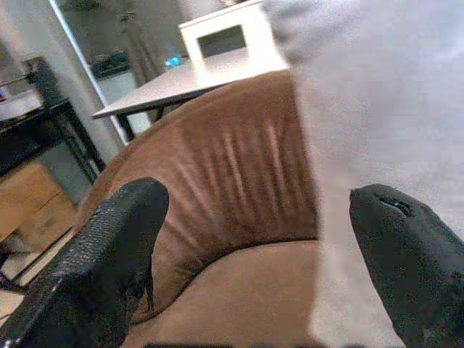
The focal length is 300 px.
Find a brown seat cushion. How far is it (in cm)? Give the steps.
Pixel: (226, 154)
Edges: (166, 117), (229, 252)
Apparent span = √((229 − 166)² + (252 − 117)²) = 149 px
True span ≈ 37.0 cm
Distance = focal length × true span / apparent span = 300 × 37.0 / 149 = 74.5 cm
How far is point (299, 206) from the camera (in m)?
0.668
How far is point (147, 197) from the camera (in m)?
0.085
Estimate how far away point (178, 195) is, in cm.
67.2
